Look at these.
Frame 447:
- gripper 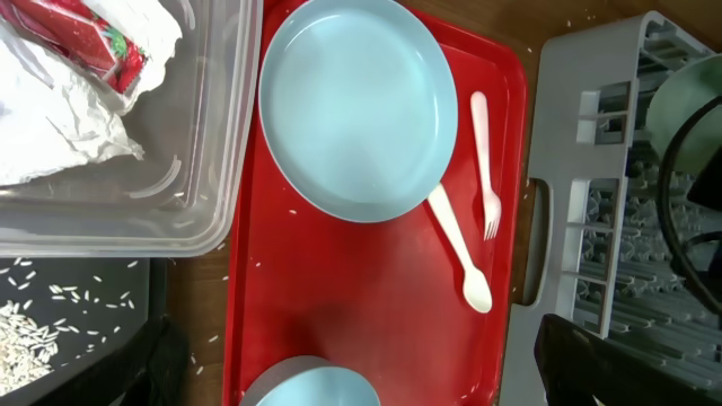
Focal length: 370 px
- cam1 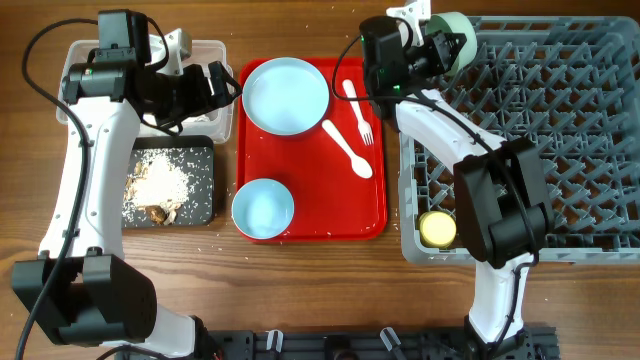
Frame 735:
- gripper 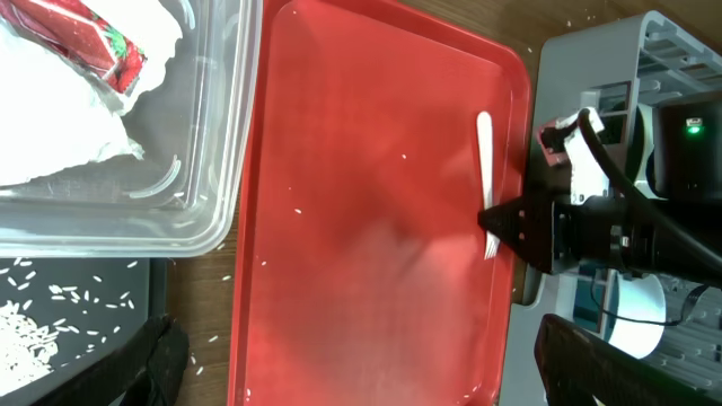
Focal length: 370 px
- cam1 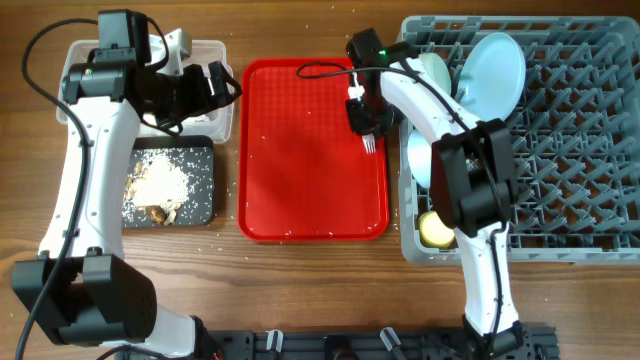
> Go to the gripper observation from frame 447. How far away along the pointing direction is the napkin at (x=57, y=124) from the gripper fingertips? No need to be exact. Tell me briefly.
118 millimetres.
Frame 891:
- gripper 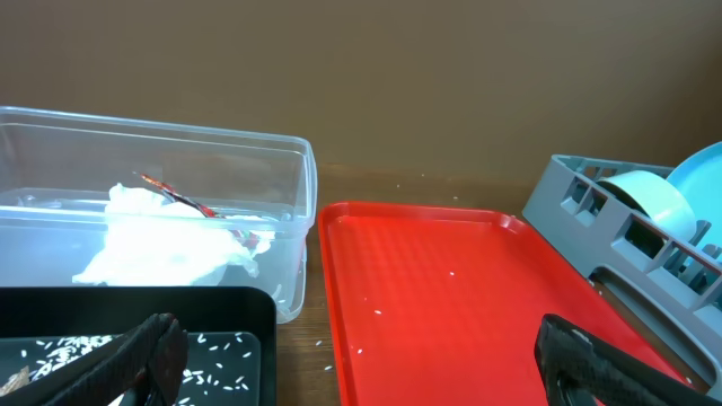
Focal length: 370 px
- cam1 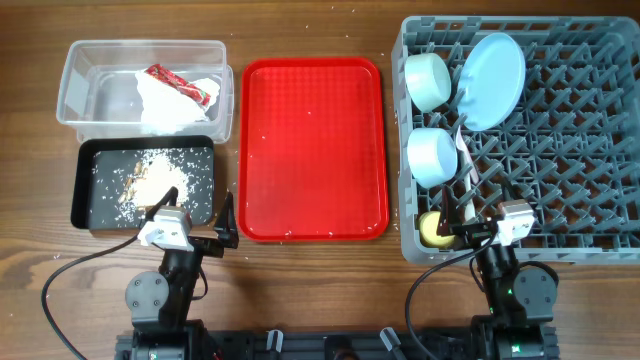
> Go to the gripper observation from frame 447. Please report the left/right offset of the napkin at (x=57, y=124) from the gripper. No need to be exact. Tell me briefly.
159 millimetres left, roughly.
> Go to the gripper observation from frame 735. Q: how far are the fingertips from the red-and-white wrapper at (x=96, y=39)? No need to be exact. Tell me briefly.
About 229 millimetres from the red-and-white wrapper at (x=96, y=39).
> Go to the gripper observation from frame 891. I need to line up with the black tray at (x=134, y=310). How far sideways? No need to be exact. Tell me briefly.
Roughly 168 millimetres left.
